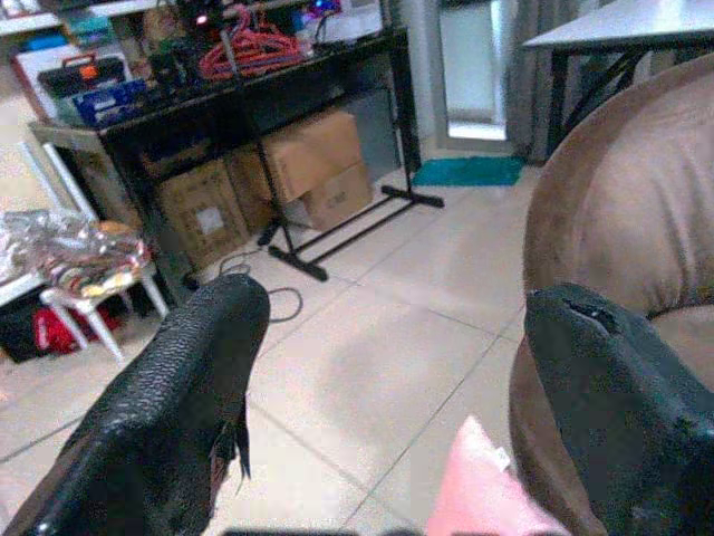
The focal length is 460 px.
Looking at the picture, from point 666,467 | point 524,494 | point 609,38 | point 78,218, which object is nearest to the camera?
point 666,467

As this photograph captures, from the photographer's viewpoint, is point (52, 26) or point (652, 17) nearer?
point (652, 17)

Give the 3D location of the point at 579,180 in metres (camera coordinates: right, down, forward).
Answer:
(0.308, -0.125, 0.644)

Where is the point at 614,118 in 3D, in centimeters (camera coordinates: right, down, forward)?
(37.6, -22.4, 67.8)

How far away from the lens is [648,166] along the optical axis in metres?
0.65

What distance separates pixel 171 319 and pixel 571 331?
7.0cm

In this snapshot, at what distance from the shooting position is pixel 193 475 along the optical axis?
0.221ft

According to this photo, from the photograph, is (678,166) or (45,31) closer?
(678,166)

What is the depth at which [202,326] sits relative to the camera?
7.4 centimetres

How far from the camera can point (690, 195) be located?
66.0cm

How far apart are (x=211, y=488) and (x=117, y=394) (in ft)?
0.08

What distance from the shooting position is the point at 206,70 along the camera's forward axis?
142.0 centimetres

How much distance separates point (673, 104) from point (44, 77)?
1706mm

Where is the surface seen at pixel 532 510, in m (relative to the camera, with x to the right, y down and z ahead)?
(0.206, 0.293, 0.550)

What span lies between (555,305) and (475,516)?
1.982 feet

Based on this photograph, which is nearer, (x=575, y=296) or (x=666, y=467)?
(x=666, y=467)

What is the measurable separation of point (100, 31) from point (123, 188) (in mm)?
668

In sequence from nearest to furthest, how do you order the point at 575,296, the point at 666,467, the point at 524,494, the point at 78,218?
the point at 666,467 < the point at 575,296 < the point at 524,494 < the point at 78,218

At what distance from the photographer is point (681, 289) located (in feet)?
2.34

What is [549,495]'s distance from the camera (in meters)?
0.57

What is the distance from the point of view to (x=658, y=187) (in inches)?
25.66

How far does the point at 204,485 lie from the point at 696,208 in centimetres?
79.5

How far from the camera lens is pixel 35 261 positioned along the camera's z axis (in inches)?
50.86
